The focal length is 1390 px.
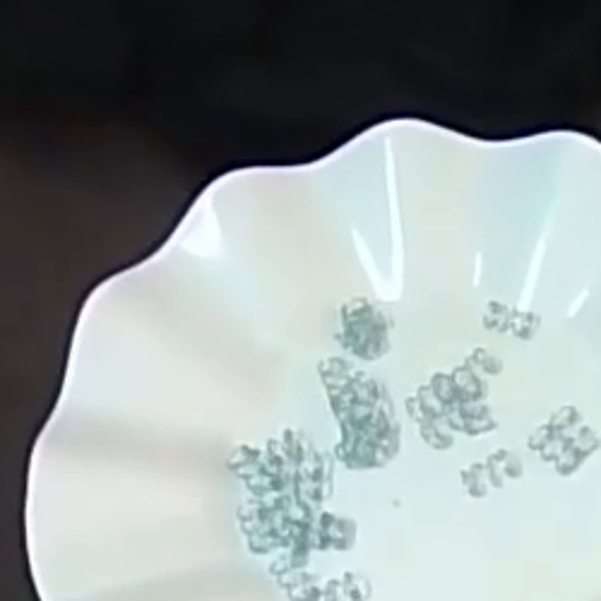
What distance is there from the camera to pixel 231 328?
36.6 cm

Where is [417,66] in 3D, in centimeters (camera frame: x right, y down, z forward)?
(3.3, -6.6, 40.2)

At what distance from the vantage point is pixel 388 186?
1.251 ft

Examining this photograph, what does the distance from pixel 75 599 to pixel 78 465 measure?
37 mm

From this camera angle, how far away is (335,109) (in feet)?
1.318

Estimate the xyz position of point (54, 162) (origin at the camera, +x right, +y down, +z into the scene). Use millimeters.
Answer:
(-72, -40, 425)

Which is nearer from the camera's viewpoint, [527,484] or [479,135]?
[527,484]

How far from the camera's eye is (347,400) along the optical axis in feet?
1.164

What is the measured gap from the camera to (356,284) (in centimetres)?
37.1

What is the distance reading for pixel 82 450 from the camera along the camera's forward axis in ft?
1.119

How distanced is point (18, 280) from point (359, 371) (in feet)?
0.348

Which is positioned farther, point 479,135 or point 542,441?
point 479,135

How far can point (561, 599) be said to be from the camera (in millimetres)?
316

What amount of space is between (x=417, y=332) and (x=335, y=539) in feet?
0.206

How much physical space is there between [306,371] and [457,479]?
5.0 centimetres

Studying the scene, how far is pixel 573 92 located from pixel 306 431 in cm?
12.9

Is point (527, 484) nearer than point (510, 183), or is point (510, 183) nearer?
point (527, 484)

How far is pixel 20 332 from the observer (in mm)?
389

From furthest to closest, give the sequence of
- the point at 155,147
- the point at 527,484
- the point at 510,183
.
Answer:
the point at 155,147 > the point at 510,183 > the point at 527,484

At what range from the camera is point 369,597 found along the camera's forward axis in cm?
32.4

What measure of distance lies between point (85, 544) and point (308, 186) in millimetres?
117

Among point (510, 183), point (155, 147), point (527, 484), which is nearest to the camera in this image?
point (527, 484)

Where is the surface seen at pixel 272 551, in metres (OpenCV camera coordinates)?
(-0.007, 0.060, 0.332)
